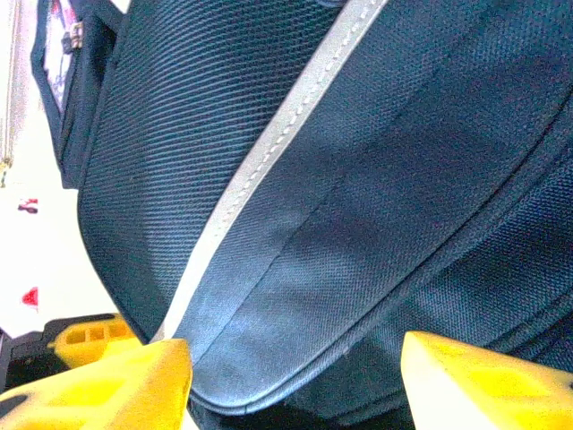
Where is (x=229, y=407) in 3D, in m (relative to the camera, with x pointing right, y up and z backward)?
(-0.027, -0.087, -0.157)

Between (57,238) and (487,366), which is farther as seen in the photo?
(57,238)

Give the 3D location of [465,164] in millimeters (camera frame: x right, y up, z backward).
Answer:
(46, 13, -91)

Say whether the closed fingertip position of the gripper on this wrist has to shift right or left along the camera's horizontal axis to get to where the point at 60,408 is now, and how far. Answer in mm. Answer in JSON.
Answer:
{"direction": "left", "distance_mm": 42}

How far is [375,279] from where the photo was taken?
0.108 meters

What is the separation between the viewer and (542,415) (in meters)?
0.058

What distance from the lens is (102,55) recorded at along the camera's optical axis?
180 mm

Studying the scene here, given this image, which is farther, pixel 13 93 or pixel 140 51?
pixel 13 93

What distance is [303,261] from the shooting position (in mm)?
120

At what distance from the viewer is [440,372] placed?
7.0 cm

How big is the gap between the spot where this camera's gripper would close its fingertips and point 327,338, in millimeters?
31

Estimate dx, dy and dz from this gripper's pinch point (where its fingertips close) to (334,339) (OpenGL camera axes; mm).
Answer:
(14, -6, -26)

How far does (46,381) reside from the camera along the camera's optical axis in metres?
0.070

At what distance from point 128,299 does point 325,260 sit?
130 mm

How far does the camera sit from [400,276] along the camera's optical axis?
0.340 ft

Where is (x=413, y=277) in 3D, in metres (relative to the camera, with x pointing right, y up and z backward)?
(0.036, -0.018, -0.102)

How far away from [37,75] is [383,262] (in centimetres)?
34.0

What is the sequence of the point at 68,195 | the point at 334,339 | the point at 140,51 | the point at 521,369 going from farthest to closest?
the point at 68,195
the point at 140,51
the point at 334,339
the point at 521,369

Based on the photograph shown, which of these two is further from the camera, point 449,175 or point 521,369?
point 449,175

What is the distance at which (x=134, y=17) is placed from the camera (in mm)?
146

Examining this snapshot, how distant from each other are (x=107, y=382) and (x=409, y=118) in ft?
0.316

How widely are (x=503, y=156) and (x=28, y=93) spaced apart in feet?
1.587

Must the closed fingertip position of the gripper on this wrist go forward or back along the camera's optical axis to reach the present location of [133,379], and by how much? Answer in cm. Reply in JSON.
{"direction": "back", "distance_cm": 2.4}

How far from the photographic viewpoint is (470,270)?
0.098 m

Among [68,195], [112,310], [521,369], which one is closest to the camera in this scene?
[521,369]

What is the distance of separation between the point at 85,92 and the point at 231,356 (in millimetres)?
155

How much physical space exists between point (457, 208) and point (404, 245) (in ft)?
0.059
